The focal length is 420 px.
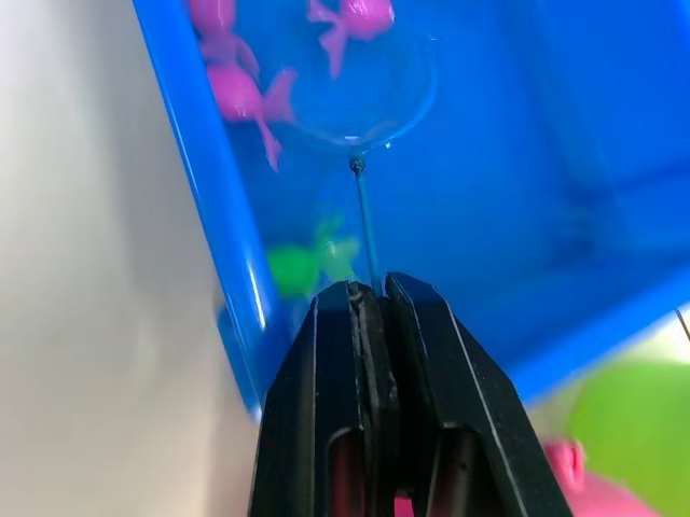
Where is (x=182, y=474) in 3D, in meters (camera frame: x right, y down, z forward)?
(-0.052, 0.071, 0.133)

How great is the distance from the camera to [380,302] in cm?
8.4

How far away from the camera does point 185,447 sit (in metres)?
0.135

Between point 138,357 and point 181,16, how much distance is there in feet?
0.328

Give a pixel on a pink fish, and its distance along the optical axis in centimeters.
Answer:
[356,16], 15.9 centimeters

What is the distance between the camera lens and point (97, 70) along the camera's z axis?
0.144m

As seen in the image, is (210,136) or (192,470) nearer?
(210,136)

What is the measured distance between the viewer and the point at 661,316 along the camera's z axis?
0.421 feet

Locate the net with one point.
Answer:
[362, 101]

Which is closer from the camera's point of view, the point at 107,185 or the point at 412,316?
the point at 412,316

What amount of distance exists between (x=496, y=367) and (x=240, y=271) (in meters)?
0.054

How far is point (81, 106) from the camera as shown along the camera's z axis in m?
0.141

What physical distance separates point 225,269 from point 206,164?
0.024 meters

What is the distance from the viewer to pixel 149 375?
0.439 feet

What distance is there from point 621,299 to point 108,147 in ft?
0.577

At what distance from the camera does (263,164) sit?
14.5 cm

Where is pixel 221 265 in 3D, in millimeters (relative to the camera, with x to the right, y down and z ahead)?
(-26, 2, 90)

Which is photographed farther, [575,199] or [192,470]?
[575,199]

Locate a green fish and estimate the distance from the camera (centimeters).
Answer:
(307,265), 13.9 centimeters

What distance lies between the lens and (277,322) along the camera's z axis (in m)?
0.087
